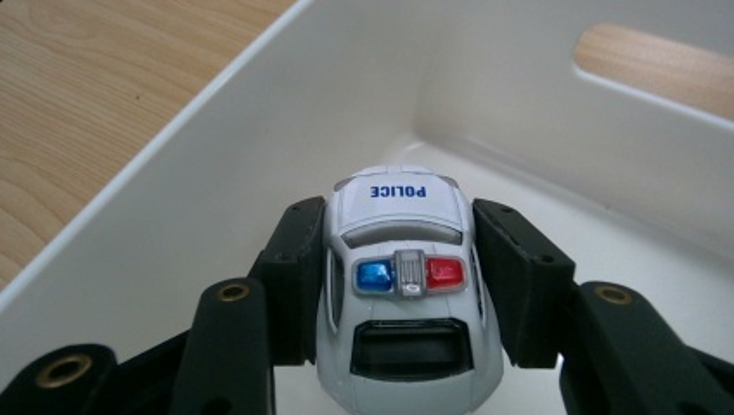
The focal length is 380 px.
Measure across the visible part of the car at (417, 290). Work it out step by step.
Actual span ~ 3.7 cm
Endpoints: (322, 290), (487, 290)
Span in the image = 487 - 322 = 165 px
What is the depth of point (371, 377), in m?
0.074
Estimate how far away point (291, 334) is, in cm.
7.6
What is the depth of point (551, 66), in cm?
13.2
